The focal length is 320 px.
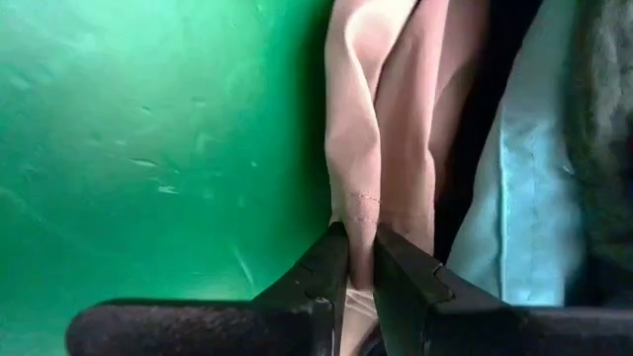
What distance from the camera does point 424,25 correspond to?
101mm

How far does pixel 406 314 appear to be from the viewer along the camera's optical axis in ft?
0.23

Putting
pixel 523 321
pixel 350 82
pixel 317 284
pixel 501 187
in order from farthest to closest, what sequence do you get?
pixel 501 187, pixel 350 82, pixel 317 284, pixel 523 321

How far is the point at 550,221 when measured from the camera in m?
0.12

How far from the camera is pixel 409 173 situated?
0.345 feet

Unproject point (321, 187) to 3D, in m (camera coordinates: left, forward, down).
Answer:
(-0.001, 0.110, 0.002)

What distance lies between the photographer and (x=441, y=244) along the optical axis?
5.72 inches

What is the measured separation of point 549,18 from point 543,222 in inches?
3.14

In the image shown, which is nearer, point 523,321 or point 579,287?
point 523,321

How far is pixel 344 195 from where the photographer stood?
91 millimetres

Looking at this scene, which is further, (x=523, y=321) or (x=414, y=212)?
(x=414, y=212)

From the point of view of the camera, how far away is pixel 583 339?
35 millimetres

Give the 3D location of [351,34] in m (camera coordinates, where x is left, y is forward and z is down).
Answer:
(-0.009, 0.090, -0.041)

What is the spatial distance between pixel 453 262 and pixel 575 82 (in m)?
0.08

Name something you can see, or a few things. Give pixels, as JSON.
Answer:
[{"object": "khaki-tan garment", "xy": [381, 148]}]

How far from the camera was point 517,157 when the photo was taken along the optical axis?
12.4cm
